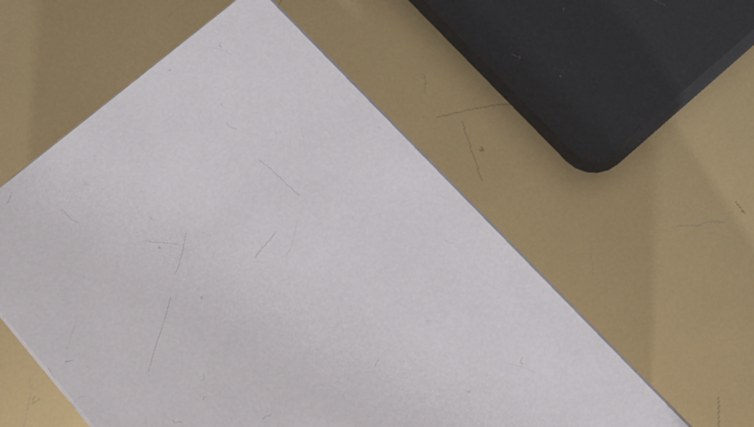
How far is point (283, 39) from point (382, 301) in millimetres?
59

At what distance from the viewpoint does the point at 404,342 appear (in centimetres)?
20.2

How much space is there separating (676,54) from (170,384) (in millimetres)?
151

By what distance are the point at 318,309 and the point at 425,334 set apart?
2.1 centimetres

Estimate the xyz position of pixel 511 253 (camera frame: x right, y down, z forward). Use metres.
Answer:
(0.026, 0.008, 0.207)

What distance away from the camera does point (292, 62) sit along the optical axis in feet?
0.717

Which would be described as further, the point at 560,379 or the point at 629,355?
the point at 629,355

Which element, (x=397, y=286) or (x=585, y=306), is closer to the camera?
(x=397, y=286)

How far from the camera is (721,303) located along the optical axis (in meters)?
0.259

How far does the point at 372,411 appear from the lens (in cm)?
19.8

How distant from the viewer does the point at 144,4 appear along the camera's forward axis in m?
0.282

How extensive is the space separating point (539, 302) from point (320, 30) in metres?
0.111

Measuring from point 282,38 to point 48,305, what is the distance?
72mm

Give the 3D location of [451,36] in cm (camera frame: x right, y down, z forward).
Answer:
(1.9, -4.6, 27.3)

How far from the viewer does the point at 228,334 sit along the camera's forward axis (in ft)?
0.663

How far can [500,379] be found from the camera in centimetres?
20.0

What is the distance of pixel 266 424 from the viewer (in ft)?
0.647

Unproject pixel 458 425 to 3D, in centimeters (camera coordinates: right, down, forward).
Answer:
(1.5, 4.0, 19.7)

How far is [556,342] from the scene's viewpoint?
0.662 feet
